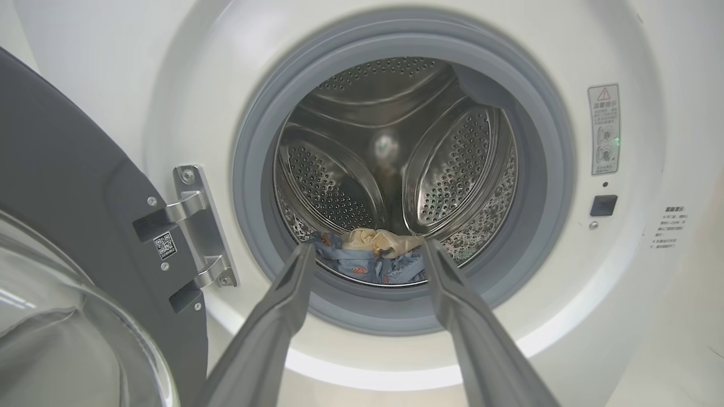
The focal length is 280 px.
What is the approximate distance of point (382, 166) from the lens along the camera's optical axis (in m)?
0.61

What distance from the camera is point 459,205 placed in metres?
0.64

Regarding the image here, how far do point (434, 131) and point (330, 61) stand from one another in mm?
392

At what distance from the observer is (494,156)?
0.58 meters

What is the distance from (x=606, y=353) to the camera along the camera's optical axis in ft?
1.06

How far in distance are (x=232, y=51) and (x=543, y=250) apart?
34.0cm

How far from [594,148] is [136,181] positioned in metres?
0.38

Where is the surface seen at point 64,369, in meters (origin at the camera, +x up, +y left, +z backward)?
(-0.089, 0.174, -0.149)

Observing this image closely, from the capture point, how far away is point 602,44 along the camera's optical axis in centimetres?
20.2

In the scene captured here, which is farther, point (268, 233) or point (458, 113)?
point (458, 113)

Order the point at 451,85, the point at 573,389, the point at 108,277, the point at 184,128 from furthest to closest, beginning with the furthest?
1. the point at 451,85
2. the point at 573,389
3. the point at 184,128
4. the point at 108,277

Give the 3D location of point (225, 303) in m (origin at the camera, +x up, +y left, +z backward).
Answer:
(-0.102, 0.163, -0.326)

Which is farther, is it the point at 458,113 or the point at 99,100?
the point at 458,113

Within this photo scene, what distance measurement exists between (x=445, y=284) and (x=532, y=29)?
228 mm

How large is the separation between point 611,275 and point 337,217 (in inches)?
20.32

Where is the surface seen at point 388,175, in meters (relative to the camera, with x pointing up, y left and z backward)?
(0.093, -0.058, -0.613)

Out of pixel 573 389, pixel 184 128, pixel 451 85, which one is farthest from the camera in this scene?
pixel 451 85

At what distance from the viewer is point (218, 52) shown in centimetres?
21.3

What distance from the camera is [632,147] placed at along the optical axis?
0.24 m

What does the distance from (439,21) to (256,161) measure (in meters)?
0.19

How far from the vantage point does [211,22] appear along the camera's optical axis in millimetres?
201

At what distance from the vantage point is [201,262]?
279 millimetres
